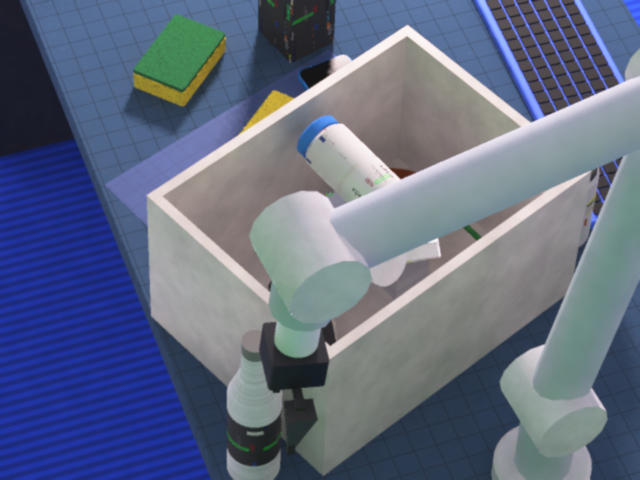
- the sponge at [179, 60] range from camera: 3.2 meters
- sensor-to-jar at [343, 159] distance: 2.9 meters
- the bottle at [253, 418] depth estimate: 2.7 meters
- the spot at pixel [272, 447] depth (from camera): 2.8 meters
- camera depth of the spot at pixel [310, 219]: 2.3 meters
- depth to the spot at pixel [395, 382]: 2.8 meters
- the spot at pixel [159, 90] depth value: 3.2 meters
